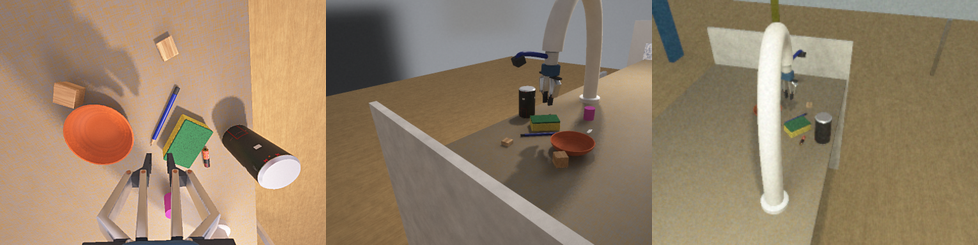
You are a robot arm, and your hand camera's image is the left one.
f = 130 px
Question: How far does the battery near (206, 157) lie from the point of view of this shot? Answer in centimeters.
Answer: approx. 30.9 centimeters

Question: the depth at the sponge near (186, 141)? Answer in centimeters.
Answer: approx. 26.2 centimeters

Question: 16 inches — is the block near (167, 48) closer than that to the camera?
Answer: yes

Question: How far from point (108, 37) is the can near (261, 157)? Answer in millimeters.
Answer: approx. 316 millimeters

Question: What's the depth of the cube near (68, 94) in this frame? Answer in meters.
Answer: approx. 0.217 meters

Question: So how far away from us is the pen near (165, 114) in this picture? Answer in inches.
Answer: approx. 10.5 inches

